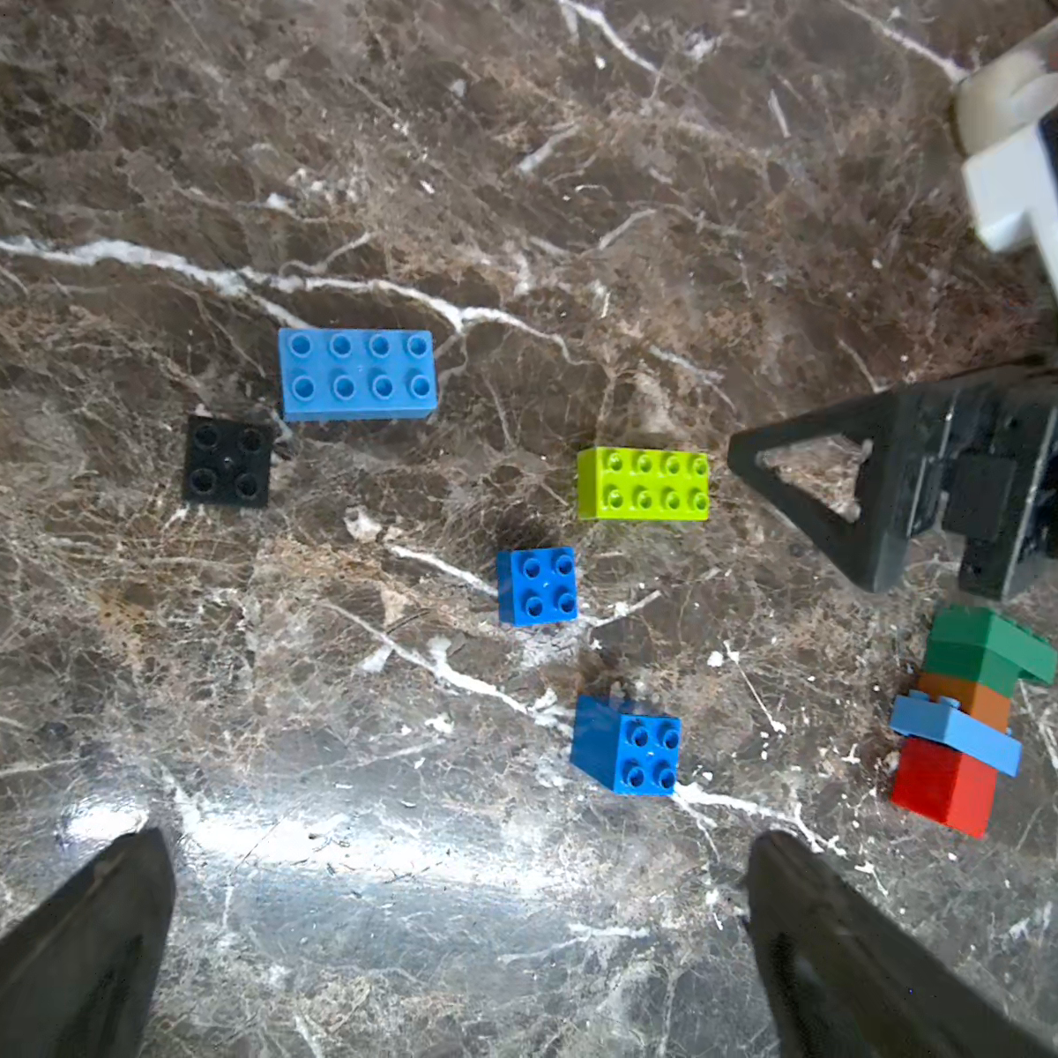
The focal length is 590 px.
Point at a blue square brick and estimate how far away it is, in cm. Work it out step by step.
Pixel: (539, 575)
Edge pixels: (499, 589), (576, 585)
Size in pixels = √((576 - 499)² + (589 - 585)²) = 77 px
Physical size ≈ 3.6 cm
Distance = focal length · physical size / size in pixels = 590 · 3.6 / 77 = 27.6 cm
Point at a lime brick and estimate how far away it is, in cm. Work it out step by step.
Pixel: (632, 482)
Edge pixels: (643, 450), (643, 520)
Size in pixels = 520 - 450 = 70 px
Physical size ≈ 3.2 cm
Distance = focal length · physical size / size in pixels = 590 · 3.2 / 70 = 27.0 cm
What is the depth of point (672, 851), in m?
0.309
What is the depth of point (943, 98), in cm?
38.9
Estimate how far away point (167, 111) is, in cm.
24.4
